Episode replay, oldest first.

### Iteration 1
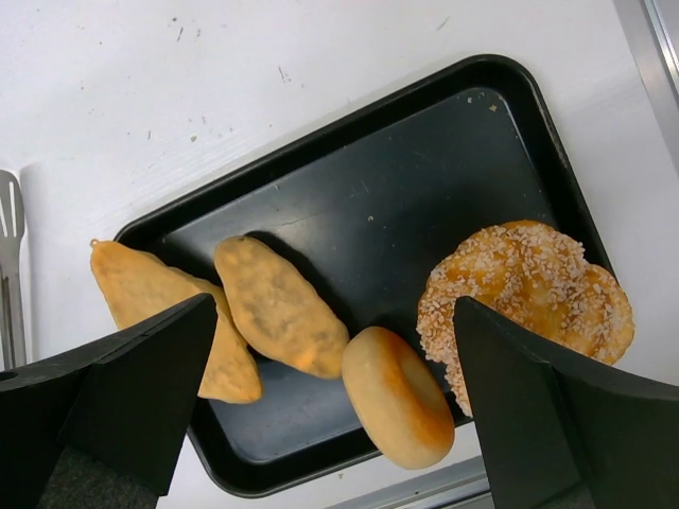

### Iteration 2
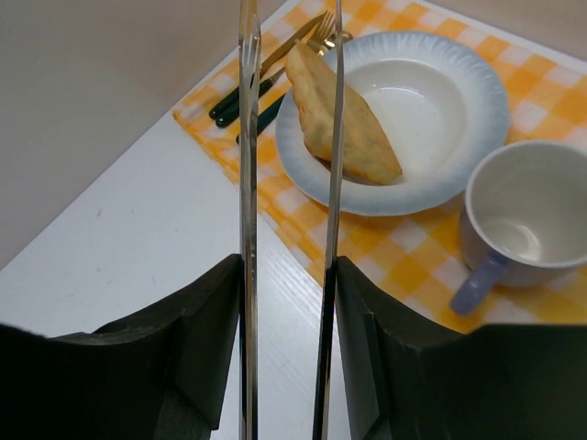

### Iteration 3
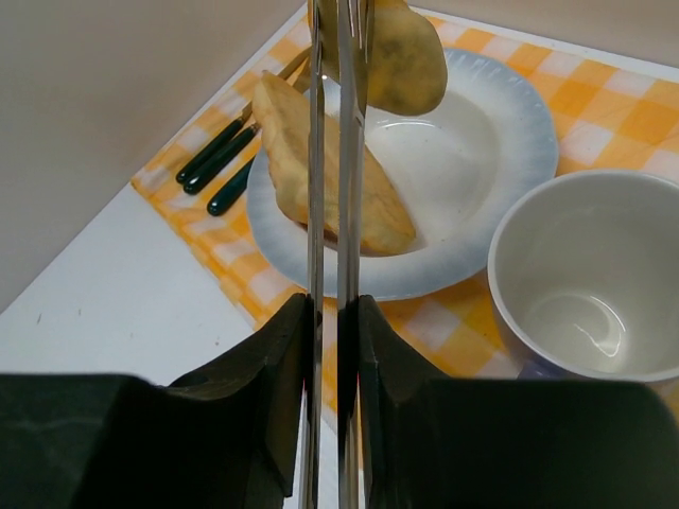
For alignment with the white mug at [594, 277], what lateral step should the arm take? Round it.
Right 13 centimeters
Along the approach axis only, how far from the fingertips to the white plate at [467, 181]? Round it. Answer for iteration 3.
Approximately 14 centimeters
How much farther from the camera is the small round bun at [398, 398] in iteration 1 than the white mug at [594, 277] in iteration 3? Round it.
5 centimeters
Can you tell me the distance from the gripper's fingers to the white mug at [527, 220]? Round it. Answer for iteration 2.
Approximately 22 centimeters
